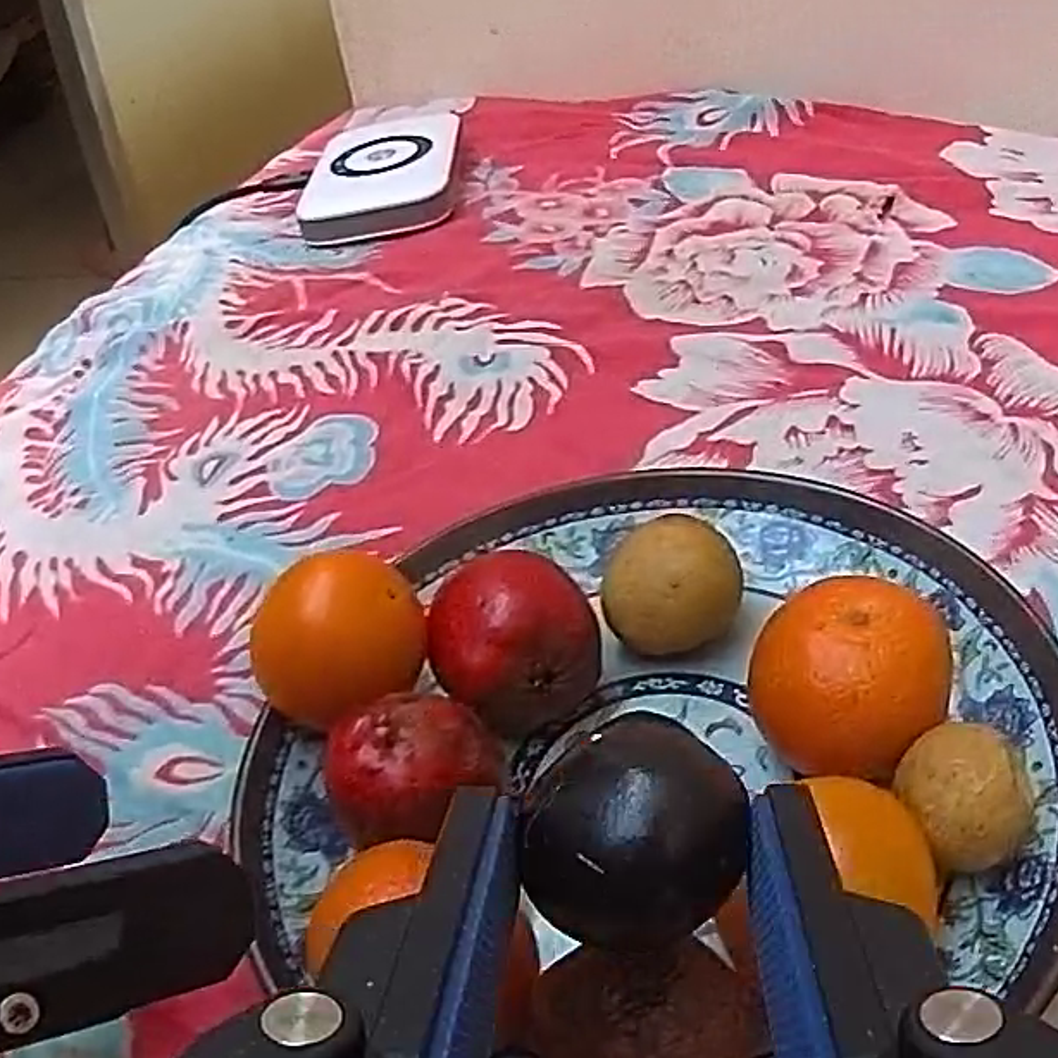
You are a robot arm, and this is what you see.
### What depth would a depth sensor at the camera report for the patterned plate, in centimeters? Number only.
15.0

### Planning a pinch grasp on the dark purple fruit at (640, 821): how wide is it, in centimeters? Number only.
2.8

### How far is the brown fruit at (965, 790) away from the dark purple fruit at (640, 821), in centimeters? Number only.
5.8

